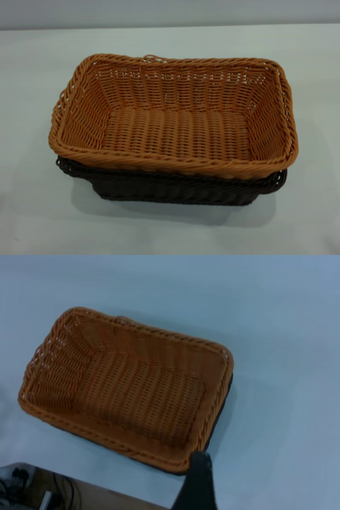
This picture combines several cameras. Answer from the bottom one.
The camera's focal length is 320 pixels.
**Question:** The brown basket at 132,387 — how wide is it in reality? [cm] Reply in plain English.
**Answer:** For the brown basket at 132,387, the width is 20.1 cm.

